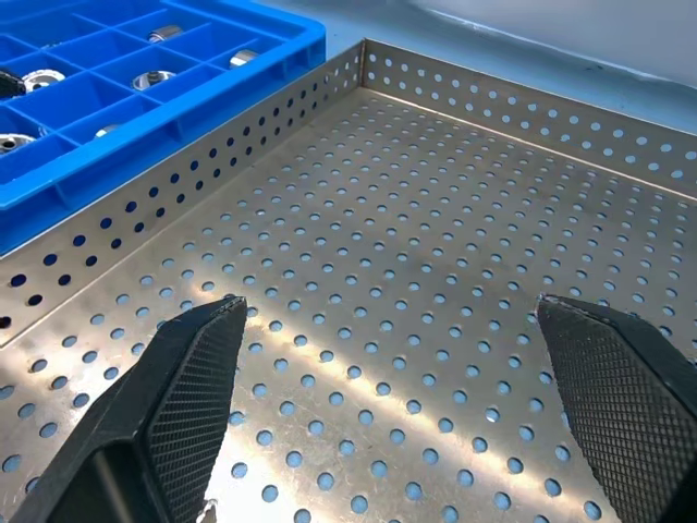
1. please estimate depth for the point at (273, 150)
Use mm.
333
2. More than 100 millimeters between the camera and the point at (285, 441)?
Yes
3. Tell me if the point at (341, 100) is nearer to the camera than 200 millimeters.
No
4. Need depth of the point at (255, 76) from the camera. Use mm.
313
5. Please report the distance between the lens and the point at (430, 69). Use mm.
366
